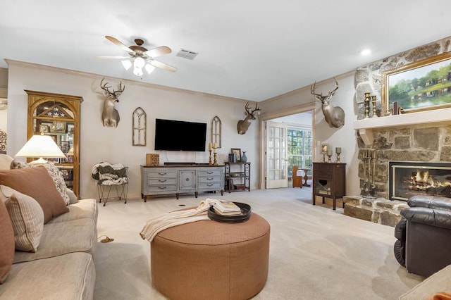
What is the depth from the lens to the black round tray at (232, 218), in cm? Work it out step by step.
Edge pixels: (207, 212), (251, 212)
Real size across the view ≈ 34.0 cm
Apparent size = 251 − 207 = 44 px
Focal length ≈ 220 px
Depth = focal length × real size / apparent size = 220 × 34.0 / 44 = 170.0 cm
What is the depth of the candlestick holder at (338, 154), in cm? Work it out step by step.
Edge pixels: (338, 147), (338, 162)
Real size across the view ≈ 29.8 cm
Apparent size = 162 − 147 = 15 px
Depth = focal length × real size / apparent size = 220 × 29.8 / 15 = 437.1 cm
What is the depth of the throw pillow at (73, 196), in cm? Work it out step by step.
Edge pixels: (67, 188), (71, 204)
Real size across the view ≈ 17.6 cm
Apparent size = √((71 − 67)² + (204 − 188)²) = 16 px
Depth = focal length × real size / apparent size = 220 × 17.6 / 16 = 242.0 cm
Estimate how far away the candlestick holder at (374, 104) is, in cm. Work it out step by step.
Edge pixels: (373, 95), (374, 117)
Real size across the view ≈ 37.1 cm
Apparent size = √((374 − 373)² + (117 − 95)²) = 22 px
Depth = focal length × real size / apparent size = 220 × 37.1 / 22 = 371.0 cm
